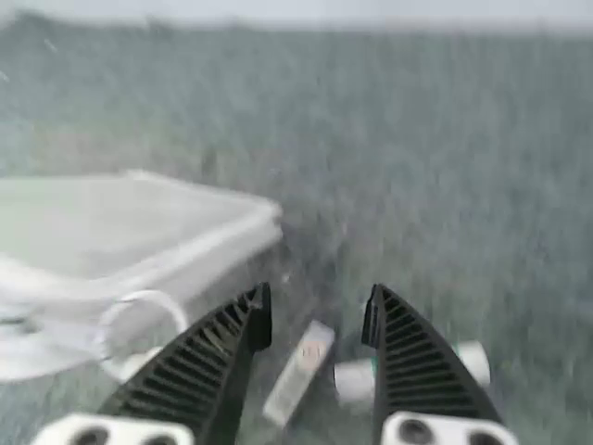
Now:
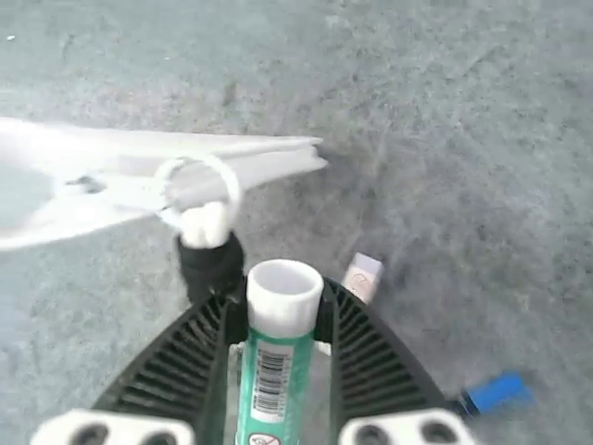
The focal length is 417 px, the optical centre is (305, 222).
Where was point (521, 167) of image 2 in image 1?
[469, 258]
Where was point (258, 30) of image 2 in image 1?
[245, 103]
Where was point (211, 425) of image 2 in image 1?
on the gripper
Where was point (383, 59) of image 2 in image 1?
[354, 145]
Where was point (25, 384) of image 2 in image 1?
out of view
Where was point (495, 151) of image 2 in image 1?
[447, 240]
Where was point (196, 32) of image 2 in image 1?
[187, 98]
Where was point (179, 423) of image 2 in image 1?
on the gripper
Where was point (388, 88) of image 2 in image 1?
[357, 171]
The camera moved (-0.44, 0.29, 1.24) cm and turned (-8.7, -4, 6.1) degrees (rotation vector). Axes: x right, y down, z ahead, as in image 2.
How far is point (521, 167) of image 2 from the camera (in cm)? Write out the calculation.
In image 1: (469, 258)
Lens distortion: small
Corrected for the turn = (469, 258) rotated by (8.7, 4, -6.1) degrees = (504, 175)
Disparity in x = 504 - 521 = -17 px
Pixels from centre = 504 - 305 = 199 px
Depth = (focal length · move right - pixels from centre · move ahead) / disparity = (417 · (-0.44) - 199 · 1.24) / (-17) = (-183.48 - 246.76) / (-17) = -430.24 / (-17) = 25.3 cm
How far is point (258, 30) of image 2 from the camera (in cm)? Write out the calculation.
In image 1: (245, 103)
Lens distortion: small
Corrected for the turn = (245, 103) rotated by (8.7, 4, -6.1) degrees = (256, 38)
Disparity in y = 38 - 30 = 8 px, too small to triangulate
Depth ≈ 41.7 cm
